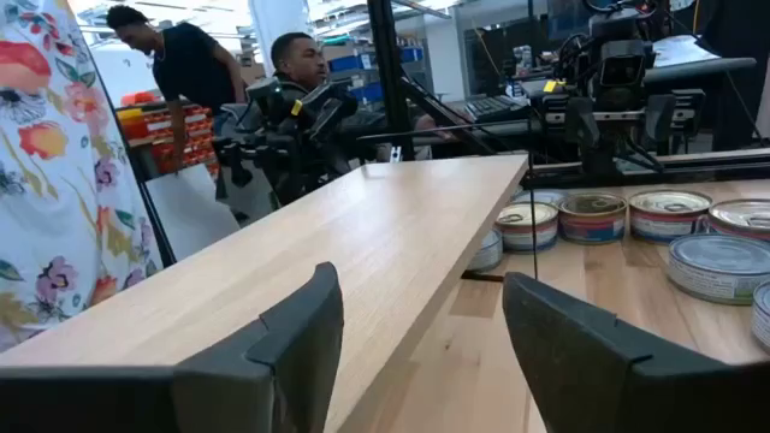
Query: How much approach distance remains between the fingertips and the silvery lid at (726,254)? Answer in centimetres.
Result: about 23.1 centimetres
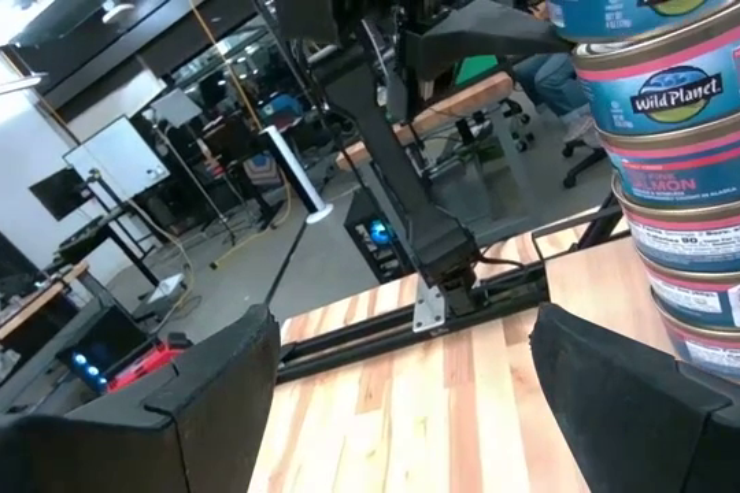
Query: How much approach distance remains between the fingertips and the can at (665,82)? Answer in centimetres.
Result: about 9.6 centimetres
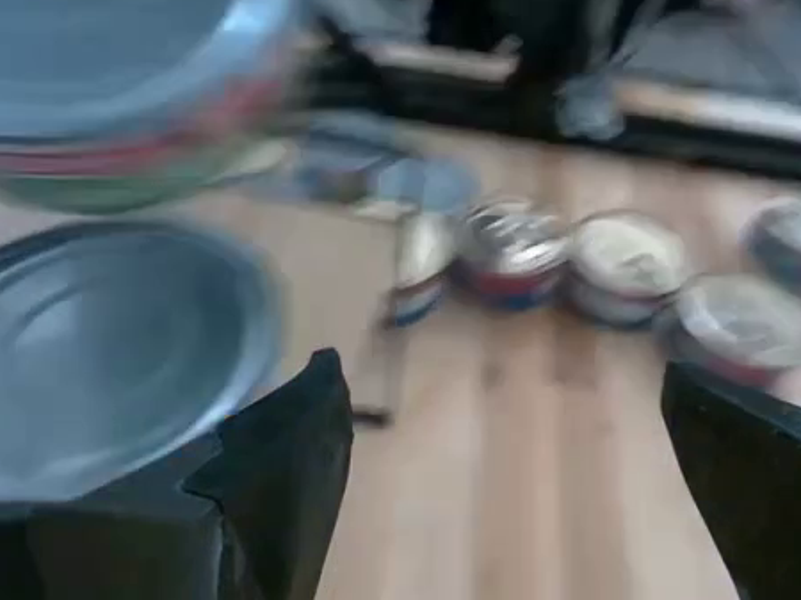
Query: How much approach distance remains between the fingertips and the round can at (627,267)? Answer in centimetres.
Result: about 28.3 centimetres
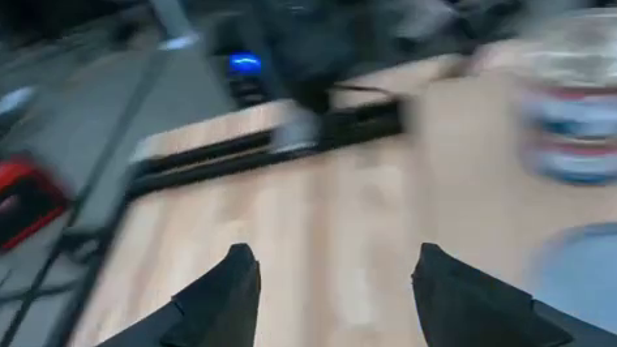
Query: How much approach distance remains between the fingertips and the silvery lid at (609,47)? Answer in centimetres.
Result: about 14.7 centimetres
